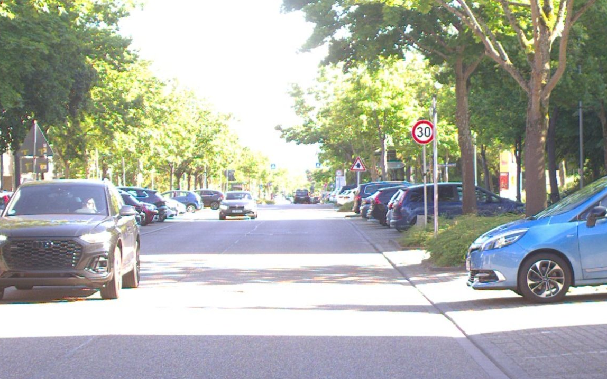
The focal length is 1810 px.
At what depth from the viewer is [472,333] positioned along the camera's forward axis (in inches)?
782

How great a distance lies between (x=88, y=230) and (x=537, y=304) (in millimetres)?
6188

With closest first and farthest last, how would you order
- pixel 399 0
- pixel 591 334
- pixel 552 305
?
pixel 591 334
pixel 552 305
pixel 399 0

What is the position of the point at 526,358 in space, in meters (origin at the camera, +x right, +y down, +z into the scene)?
(2.05, 1.54, 16.56)

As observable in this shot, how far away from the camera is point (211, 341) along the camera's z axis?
59.6ft

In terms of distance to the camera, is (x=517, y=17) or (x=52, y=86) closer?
(x=517, y=17)

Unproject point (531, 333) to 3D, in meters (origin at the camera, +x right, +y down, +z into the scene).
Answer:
(2.39, 1.51, 18.96)

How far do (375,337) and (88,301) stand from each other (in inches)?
259

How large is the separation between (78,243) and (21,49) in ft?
75.5

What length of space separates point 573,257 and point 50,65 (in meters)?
27.1

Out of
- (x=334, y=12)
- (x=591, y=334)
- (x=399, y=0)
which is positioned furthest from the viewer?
(x=334, y=12)

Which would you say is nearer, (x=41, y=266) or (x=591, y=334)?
(x=591, y=334)

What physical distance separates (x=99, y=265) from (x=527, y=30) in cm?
1821

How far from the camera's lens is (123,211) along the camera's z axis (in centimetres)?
2499

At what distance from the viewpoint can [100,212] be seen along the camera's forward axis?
2554 centimetres

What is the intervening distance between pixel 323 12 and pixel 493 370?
30.8 m

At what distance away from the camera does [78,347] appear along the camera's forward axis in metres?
17.3

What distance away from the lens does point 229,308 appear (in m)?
23.2

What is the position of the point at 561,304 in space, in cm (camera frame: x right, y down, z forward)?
(326, 146, 2287)

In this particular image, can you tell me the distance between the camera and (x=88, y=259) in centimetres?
2439

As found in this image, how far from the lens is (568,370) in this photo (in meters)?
15.2

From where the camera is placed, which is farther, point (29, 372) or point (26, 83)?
point (26, 83)

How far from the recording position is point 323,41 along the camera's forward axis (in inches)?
1783
